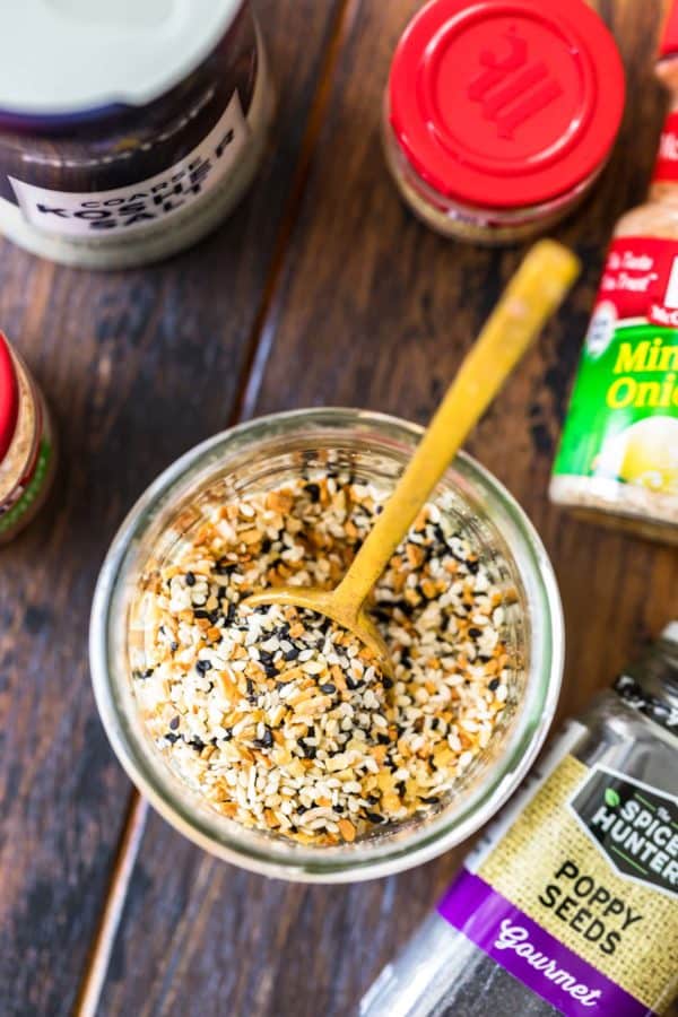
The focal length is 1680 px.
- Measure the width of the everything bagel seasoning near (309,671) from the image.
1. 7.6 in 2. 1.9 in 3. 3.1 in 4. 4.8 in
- 3
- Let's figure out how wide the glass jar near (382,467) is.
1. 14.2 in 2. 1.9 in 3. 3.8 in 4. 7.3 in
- 3
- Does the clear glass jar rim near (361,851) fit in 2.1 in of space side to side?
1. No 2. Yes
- 1
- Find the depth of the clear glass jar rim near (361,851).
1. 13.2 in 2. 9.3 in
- 1
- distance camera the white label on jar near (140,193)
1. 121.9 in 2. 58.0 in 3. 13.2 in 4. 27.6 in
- 3
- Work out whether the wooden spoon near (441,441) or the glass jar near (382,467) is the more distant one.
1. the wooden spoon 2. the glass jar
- 2
